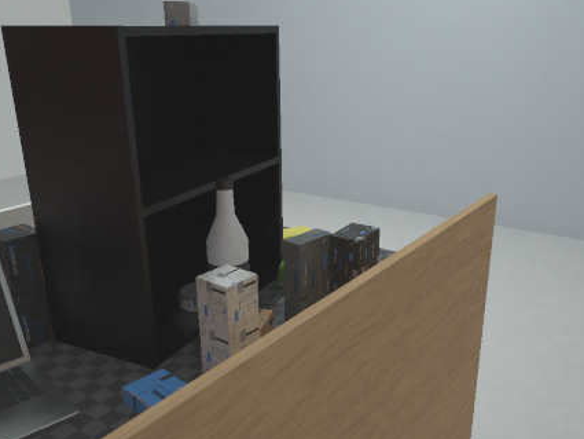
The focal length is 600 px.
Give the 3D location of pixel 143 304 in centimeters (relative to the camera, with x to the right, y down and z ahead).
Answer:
(-24.6, 14.2, 99.6)

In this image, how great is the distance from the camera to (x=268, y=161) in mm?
1296

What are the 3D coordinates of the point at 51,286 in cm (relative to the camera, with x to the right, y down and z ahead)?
(-43.3, 12.2, 109.3)

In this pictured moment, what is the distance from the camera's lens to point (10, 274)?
1055mm

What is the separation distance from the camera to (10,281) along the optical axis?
1060 millimetres

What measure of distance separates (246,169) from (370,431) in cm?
55.7

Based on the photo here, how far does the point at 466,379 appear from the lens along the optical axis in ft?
4.71

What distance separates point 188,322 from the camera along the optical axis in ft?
3.82

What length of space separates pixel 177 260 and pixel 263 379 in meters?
0.76

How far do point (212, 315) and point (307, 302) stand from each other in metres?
0.27

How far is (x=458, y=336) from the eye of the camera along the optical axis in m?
1.32

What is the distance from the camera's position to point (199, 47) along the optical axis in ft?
4.42

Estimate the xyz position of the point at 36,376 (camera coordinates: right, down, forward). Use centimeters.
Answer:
(-42.2, 26.0, 99.5)

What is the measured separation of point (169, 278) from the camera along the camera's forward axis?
1.37m

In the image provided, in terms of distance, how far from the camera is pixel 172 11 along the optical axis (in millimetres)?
1033
